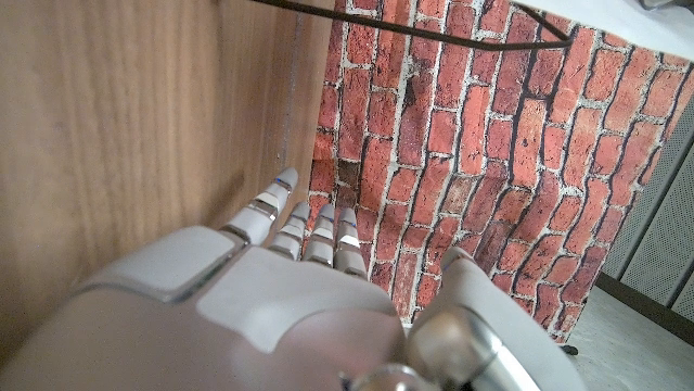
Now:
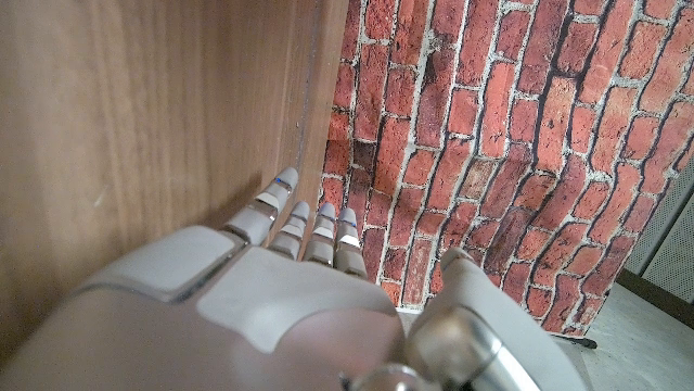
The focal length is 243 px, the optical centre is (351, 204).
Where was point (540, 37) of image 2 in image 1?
[511, 62]
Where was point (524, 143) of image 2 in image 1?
[500, 161]
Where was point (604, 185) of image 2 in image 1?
[576, 199]
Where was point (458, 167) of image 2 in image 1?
[439, 184]
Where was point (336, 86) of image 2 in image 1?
[321, 108]
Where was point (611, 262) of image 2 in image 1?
[586, 271]
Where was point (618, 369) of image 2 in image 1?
[598, 375]
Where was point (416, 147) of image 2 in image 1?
[399, 165]
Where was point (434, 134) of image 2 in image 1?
[415, 153]
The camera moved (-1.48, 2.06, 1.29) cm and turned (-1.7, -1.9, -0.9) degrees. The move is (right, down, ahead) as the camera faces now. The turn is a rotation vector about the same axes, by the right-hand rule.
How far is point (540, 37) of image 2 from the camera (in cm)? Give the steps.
Match in image 1: (511, 62)
Lens distortion: small, but non-square pixels can throw off triangulation
Depth by eye ≈ 50.0 cm
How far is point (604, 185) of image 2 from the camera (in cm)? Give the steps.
Match in image 1: (576, 199)
Lens distortion: small
Corrected for the turn = (576, 199) rotated by (1.7, 1.9, 0.9) degrees = (592, 195)
Parallax in x = 592 − 604 = -12 px
Pixels from centre = 592 − 351 = 241 px
Depth = (focal length × move right − pixels from centre × move ahead) / parallax = (243 × (-1.48) − 241 × 1.29) / (-12) = (-359.64 − 310.89) / (-12) = -670.53 / (-12) = 55.9 cm
